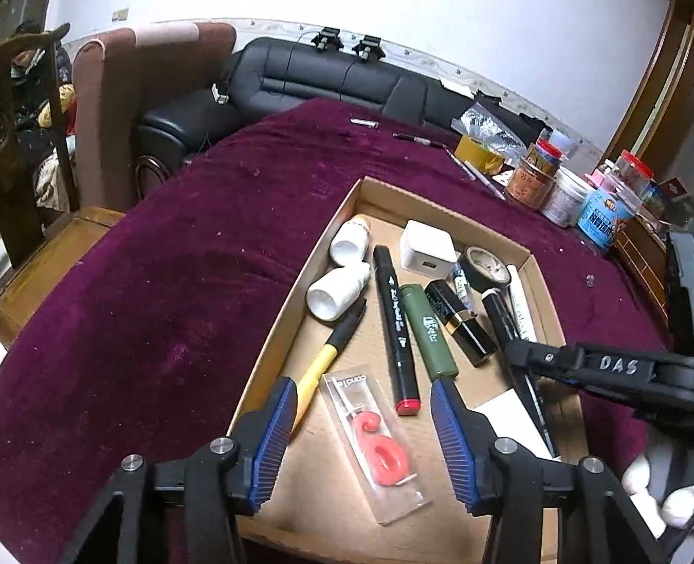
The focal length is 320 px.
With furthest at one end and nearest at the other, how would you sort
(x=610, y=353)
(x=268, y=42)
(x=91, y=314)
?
(x=268, y=42) > (x=91, y=314) > (x=610, y=353)

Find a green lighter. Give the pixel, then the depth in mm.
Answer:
[429, 330], 206 mm

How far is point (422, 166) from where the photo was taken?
0.47m

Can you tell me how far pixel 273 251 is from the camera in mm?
240

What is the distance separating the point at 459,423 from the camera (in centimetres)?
8.5

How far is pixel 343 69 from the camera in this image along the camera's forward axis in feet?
4.05

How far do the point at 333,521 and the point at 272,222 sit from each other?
0.23m

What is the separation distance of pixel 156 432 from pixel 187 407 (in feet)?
0.07

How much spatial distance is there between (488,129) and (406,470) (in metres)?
1.50

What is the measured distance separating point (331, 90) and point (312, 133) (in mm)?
1073

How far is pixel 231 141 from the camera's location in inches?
14.42

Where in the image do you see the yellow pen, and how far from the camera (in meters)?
[326, 359], 0.177 meters

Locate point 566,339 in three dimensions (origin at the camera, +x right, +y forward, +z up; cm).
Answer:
(23.3, 27.3, -5.7)

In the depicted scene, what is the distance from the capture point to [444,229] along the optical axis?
307mm

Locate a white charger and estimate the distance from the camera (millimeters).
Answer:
(426, 253), 255 millimeters

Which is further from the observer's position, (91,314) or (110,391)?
(91,314)

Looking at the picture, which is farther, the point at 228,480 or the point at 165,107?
the point at 165,107

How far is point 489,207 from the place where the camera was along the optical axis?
1.476ft

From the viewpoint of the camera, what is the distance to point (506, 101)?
1.38 m

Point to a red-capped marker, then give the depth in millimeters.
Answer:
(396, 328), 197 millimeters

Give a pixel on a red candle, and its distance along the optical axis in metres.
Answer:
[378, 443], 0.144 metres

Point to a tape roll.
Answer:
(488, 271)

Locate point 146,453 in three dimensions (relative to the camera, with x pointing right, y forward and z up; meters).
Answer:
(-0.099, 0.113, -0.080)
